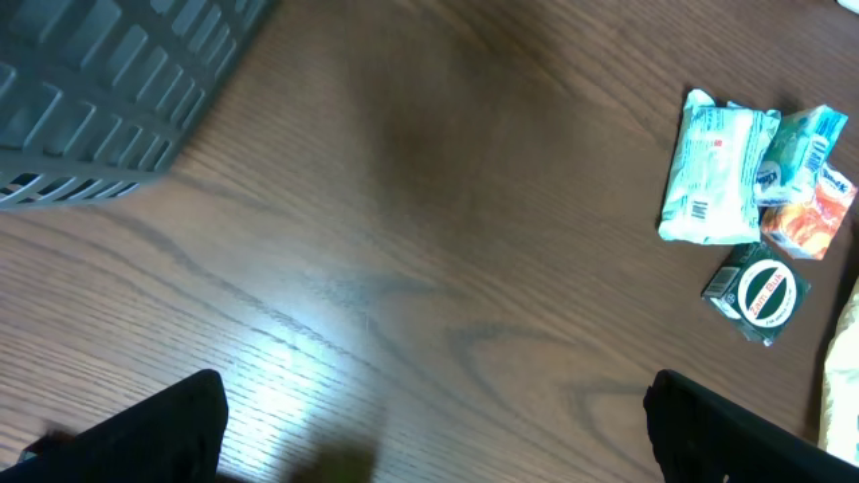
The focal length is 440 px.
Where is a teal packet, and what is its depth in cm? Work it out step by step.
Pixel: (810, 132)
Edges: (776, 205), (818, 108)
Size in the image = sqrt((818 - 776)**2 + (205 - 108)**2) = 106 px
Physical size ~ 7.9 cm
Depth = focal length * physical size / size in the image = 440 * 7.9 / 106 = 32.8 cm
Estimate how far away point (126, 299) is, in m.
0.306
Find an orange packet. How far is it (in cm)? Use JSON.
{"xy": [800, 226], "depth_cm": 35.4}
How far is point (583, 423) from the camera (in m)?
0.360
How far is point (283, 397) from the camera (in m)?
0.324
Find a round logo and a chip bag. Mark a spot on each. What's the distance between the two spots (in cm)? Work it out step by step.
Round logo: pixel (768, 283), depth ~ 35.7 cm
Chip bag: pixel (712, 216), depth ~ 34.4 cm
Gap across the image ~ 7.8 cm
Depth gap = 35.7 - 34.4 = 1.3 cm
Distance = sqrt(gap across the image**2 + depth gap**2) = sqrt(7.8**2 + 1.3**2) = 7.9 cm
